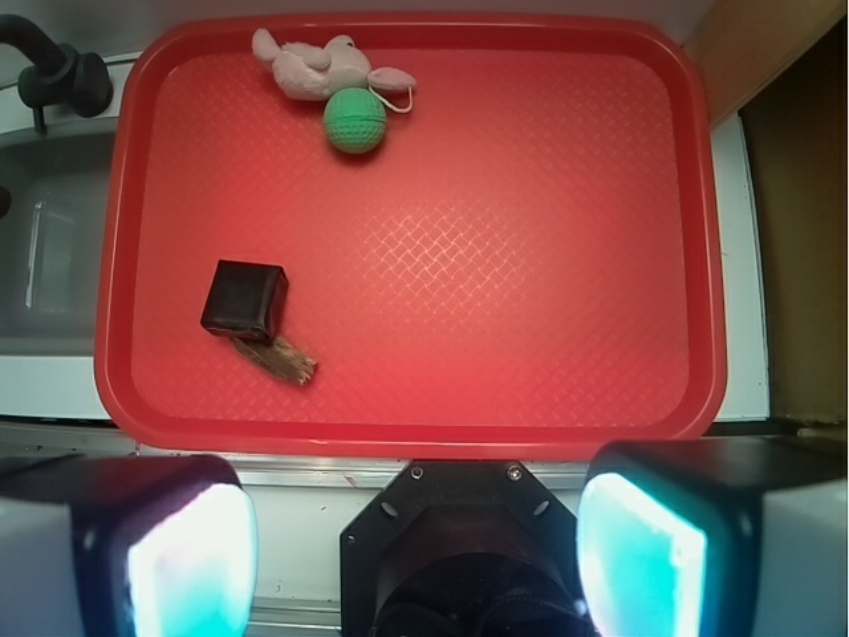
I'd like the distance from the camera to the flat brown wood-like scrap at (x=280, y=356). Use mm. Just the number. 285
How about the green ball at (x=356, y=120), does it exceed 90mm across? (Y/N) N
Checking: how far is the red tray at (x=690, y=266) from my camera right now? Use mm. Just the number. 293
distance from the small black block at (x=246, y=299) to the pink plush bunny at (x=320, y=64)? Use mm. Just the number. 167
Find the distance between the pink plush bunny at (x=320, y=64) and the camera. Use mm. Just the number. 290
